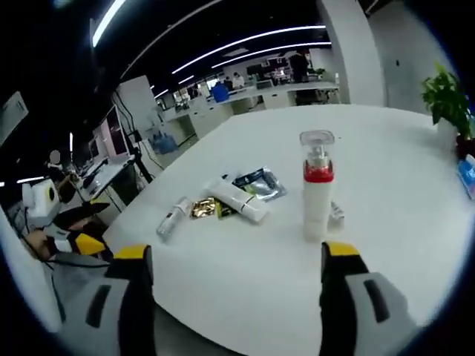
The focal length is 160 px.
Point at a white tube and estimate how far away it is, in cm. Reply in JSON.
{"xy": [245, 203], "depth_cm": 29.6}
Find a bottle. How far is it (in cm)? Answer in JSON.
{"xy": [319, 174], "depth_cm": 15.3}
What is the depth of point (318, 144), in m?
0.142
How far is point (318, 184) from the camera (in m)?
0.156
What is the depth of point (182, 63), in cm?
414.9
